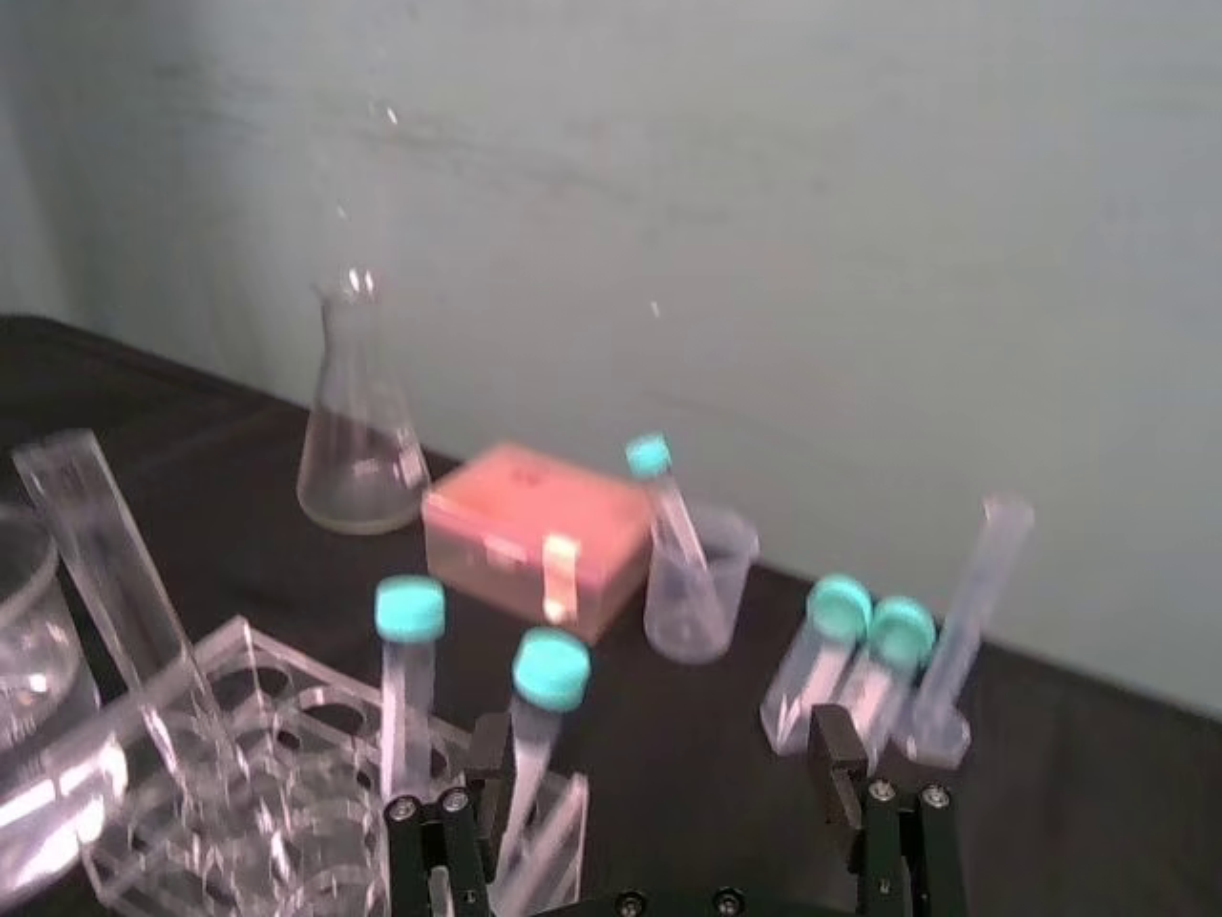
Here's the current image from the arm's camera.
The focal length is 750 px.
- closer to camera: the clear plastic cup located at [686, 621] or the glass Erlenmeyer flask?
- The clear plastic cup is closer.
